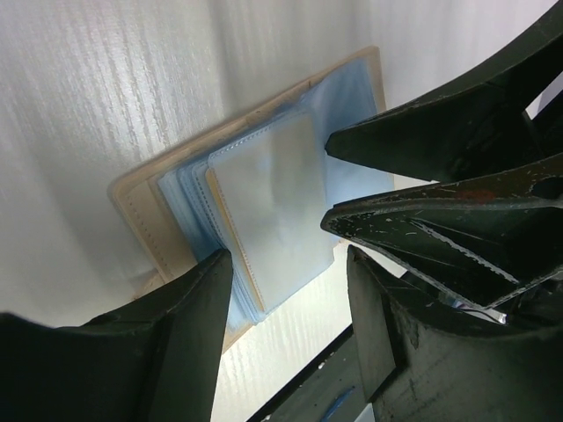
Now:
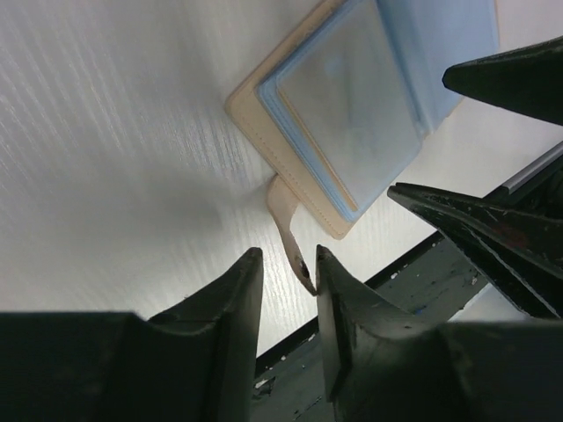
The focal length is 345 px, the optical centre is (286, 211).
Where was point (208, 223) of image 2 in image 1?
hidden
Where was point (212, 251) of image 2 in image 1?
hidden
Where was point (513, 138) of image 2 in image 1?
hidden
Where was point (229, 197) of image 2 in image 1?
hidden
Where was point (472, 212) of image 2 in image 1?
moved
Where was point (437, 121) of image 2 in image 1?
hidden
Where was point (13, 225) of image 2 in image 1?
out of view
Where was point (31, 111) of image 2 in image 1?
out of view
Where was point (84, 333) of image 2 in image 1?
on the gripper
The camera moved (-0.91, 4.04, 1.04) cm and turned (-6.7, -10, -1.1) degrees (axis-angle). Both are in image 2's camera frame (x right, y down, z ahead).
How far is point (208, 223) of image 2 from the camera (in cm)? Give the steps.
Match in image 1: hidden, so can't triangulate
Depth ~ 14.6 cm
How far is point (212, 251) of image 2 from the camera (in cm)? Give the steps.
Match in image 1: hidden, so can't triangulate
Depth ~ 15.4 cm
